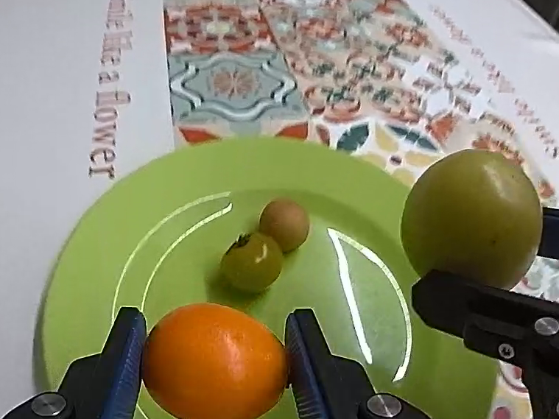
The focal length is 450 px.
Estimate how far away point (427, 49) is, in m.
0.410
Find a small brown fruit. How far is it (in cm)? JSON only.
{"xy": [283, 223], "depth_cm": 22.4}
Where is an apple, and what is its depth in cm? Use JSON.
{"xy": [471, 219], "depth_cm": 11.7}
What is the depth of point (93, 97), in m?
0.327
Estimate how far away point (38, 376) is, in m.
0.193
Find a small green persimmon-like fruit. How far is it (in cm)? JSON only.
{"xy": [252, 262], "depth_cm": 20.7}
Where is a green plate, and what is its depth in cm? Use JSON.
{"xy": [103, 244], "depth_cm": 22.0}
